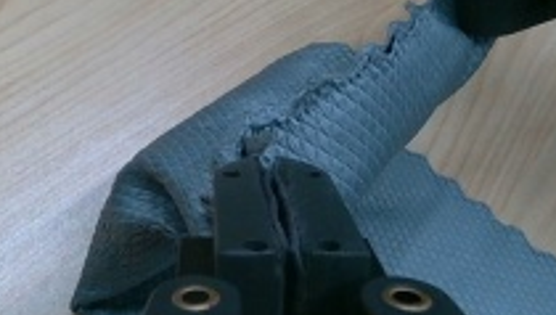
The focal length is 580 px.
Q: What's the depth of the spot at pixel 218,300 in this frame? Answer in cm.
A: 7
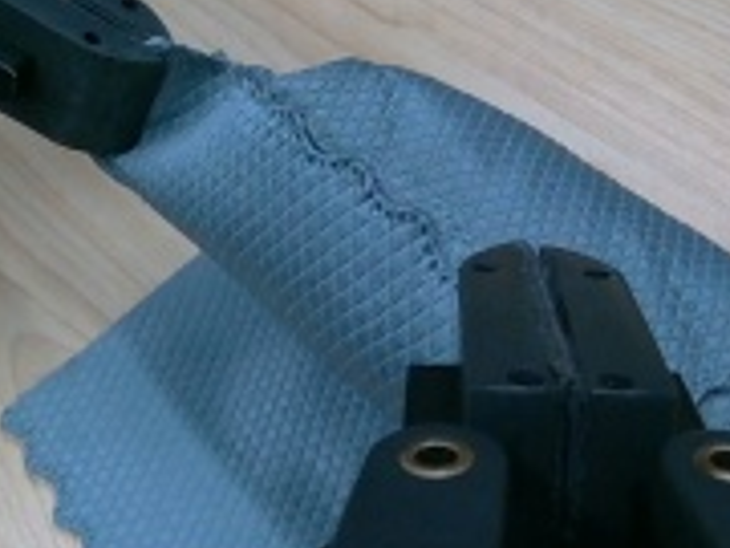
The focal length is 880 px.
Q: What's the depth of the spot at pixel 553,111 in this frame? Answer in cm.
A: 22
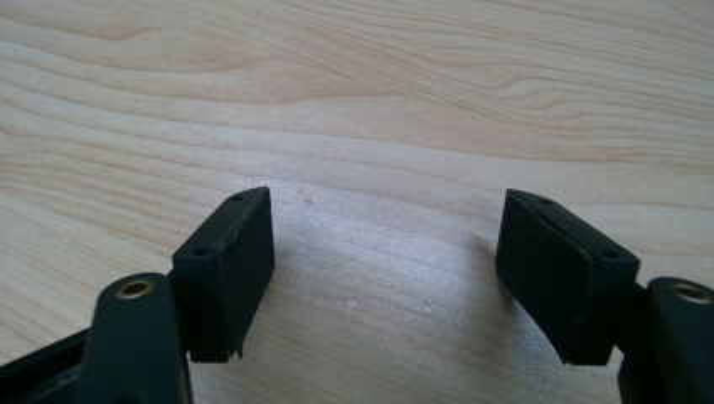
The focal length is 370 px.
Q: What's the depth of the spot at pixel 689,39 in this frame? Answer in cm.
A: 15
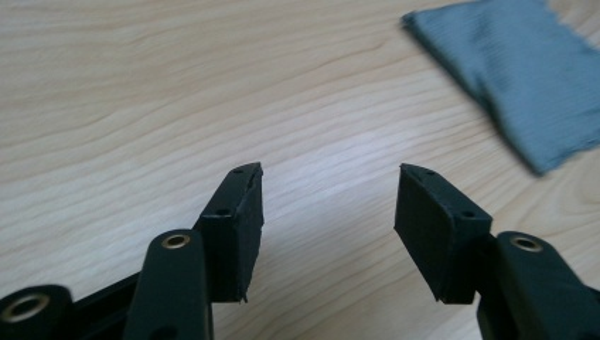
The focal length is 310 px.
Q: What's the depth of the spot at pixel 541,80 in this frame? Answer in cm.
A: 19
